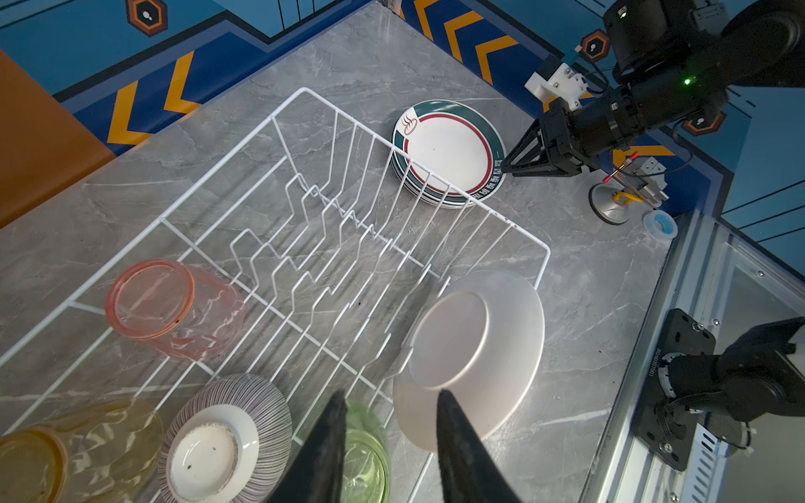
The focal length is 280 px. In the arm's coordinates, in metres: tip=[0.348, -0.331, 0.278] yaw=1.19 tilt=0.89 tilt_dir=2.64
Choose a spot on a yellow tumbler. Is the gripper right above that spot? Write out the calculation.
Yellow tumbler: at (66, 453)
Where the gripper would land: (357, 387)
Offset right in the image ≈ -0.199 m
Offset up in the image ≈ -0.033 m
Image right, in the arm's axes = (cos(yaw), sin(yaw)) = (cos(1.19), sin(1.19)) = (0.372, 0.928)
Image up, in the arm's axes = (-sin(yaw), cos(yaw)) = (-0.928, 0.372)
Move = offset right × image right + offset up × image up = -0.199 × (0.372, 0.928) + (-0.033) × (-0.928, 0.372) = (-0.043, -0.197) m
Target = tip + move = (0.348, -0.331) + (-0.043, -0.197) = (0.305, -0.528) m
Distance to move = √((-0.043)² + (-0.197)²) = 0.202 m
Lined up (within 0.02 m)? 0.202 ≥ 0.02, so no
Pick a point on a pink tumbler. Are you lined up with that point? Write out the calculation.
Pink tumbler: at (174, 309)
Where the gripper would land: (357, 387)
Offset right in the image ≈ -0.154 m
Offset up in the image ≈ 0.058 m
Image right, in the arm's axes = (cos(yaw), sin(yaw)) = (cos(1.19), sin(1.19)) = (0.372, 0.928)
Image up, in the arm's axes = (-sin(yaw), cos(yaw)) = (-0.928, 0.372)
Move = offset right × image right + offset up × image up = -0.154 × (0.372, 0.928) + 0.058 × (-0.928, 0.372) = (-0.111, -0.121) m
Target = tip + move = (0.348, -0.331) + (-0.111, -0.121) = (0.237, -0.452) m
Distance to move = √((-0.111)² + (-0.121)²) = 0.164 m
Lined up (within 0.02 m)? 0.164 ≥ 0.02, so no
